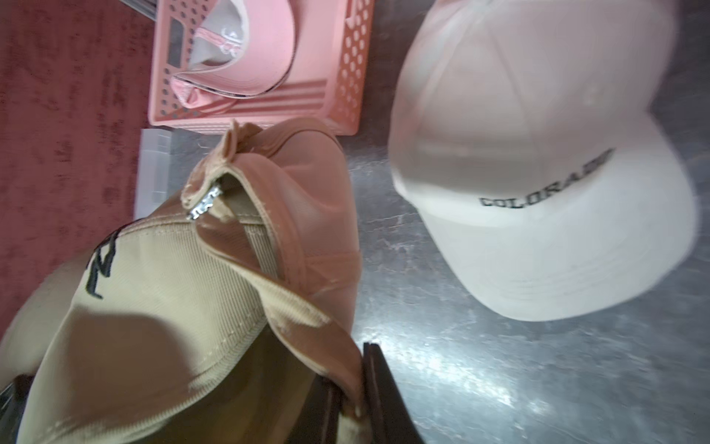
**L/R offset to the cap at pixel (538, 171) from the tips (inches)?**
Approximately 4.4 in to the right.

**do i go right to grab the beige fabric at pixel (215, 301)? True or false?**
False

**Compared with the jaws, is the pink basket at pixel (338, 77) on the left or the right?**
Going by the photo, left.

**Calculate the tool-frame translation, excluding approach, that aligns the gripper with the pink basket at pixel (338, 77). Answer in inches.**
Shift 0.5 in to the left and 3.6 in up.

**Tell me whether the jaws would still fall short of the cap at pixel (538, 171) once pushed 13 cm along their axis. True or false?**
False

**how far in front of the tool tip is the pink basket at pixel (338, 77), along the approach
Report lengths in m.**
0.194 m more.

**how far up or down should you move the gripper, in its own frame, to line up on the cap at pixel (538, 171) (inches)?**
The gripper's vertical error to the cap at pixel (538, 171), expressed in its own frame, is 1.7 in up.

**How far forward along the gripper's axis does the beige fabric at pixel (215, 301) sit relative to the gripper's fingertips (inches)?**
It's 0.6 in.

